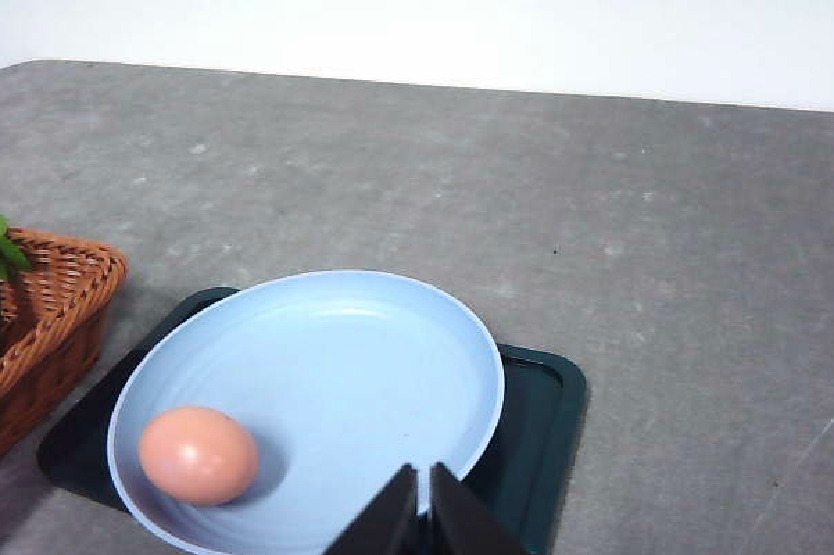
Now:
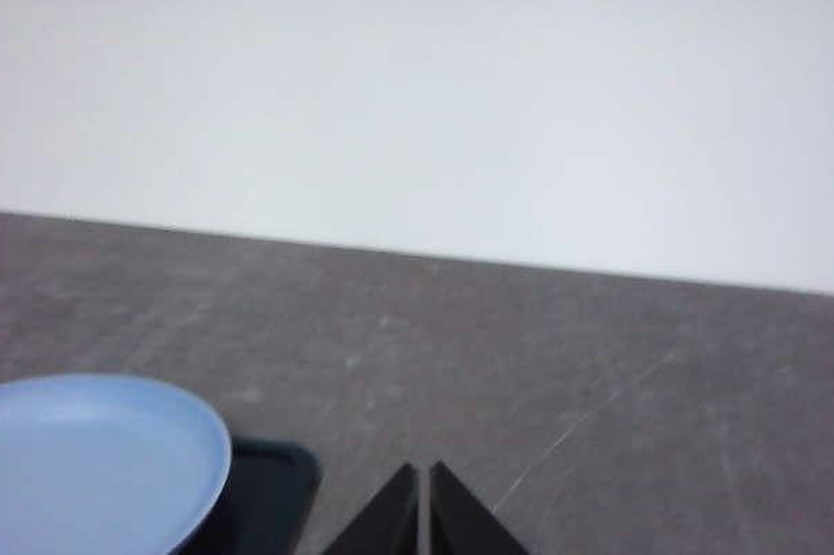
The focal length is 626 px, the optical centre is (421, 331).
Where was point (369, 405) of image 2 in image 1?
[638, 309]
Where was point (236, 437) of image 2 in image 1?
[498, 344]
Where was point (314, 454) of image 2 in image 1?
[580, 367]
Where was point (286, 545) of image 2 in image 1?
[562, 475]
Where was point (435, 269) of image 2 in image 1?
[707, 123]
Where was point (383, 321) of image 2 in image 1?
[647, 196]
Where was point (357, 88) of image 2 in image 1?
out of view
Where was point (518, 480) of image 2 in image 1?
[833, 420]
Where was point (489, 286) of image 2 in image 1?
[781, 145]
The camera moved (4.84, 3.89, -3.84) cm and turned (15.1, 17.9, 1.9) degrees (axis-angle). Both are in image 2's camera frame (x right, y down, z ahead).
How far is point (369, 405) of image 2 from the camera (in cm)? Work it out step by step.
Match in image 1: (638, 309)
Lens distortion: small
Corrected for the turn = (638, 309) rotated by (-15.1, -17.9, -1.9) degrees = (438, 471)
Parallax in x = 438 - 369 = 69 px
Pixels from centre = 438 - 421 = 17 px
Depth = (focal length * move right - pixels from centre * move ahead) / parallax = (626 * 4.84 - 17 * (-3.84)) / 69 = (3029.84 - (-65.28)) / 69 = 3095.12 / 69 = 44.9 cm
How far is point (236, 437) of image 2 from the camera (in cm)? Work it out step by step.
Match in image 1: (498, 344)
Lens distortion: small
Corrected for the turn = (498, 344) rotated by (-15.1, -17.9, -1.9) degrees = (302, 517)
Parallax in y = 517 - 437 = 80 px
Pixels from centre = 517 - 331 = 186 px
Depth = (focal length * move down - pixels from centre * move ahead) / parallax = (626 * 3.89 - 186 * (-3.84)) / 80 = (2435.14 - (-714.24)) / 80 = 3149.38 / 80 = 39.4 cm
